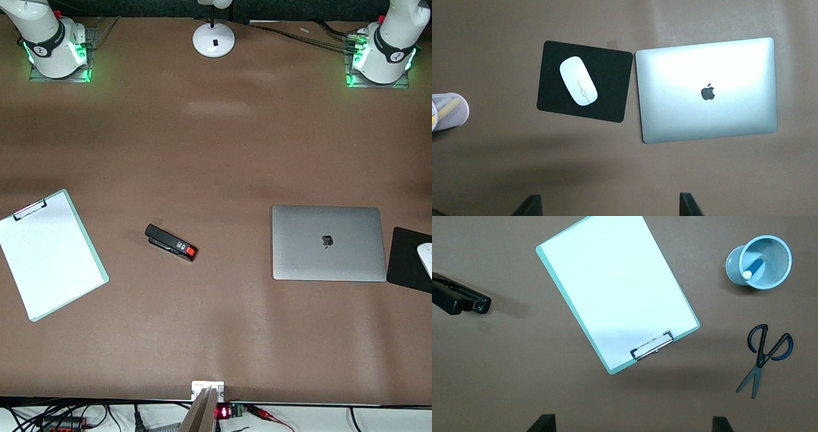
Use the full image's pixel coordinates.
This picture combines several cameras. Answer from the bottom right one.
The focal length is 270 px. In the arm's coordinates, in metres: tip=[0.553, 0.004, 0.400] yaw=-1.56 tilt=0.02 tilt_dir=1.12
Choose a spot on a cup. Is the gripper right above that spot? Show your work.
Cup: at (774, 279)
Where the gripper would land: (649, 334)
Error right in the image ≈ 0.223 m
Error up in the image ≈ 0.108 m
Image right, in the arm's axes = (cos(yaw), sin(yaw)) = (cos(-1.56), sin(-1.56)) = (0.011, -1.000)
Image up, in the arm's axes = (-sin(yaw), cos(yaw)) = (1.000, 0.011)
Move = error right × image right + error up × image up = 0.223 × (0.011, -1.000) + 0.108 × (1.000, 0.011) = (0.110, -0.222) m
New position = tip + move = (0.553, 0.004) + (0.110, -0.222) = (0.663, -0.218) m
Distance to move = √(0.110² + (-0.222)²) = 0.248 m
Lined up (within 0.02 m)? 0.248 ≥ 0.02, so no
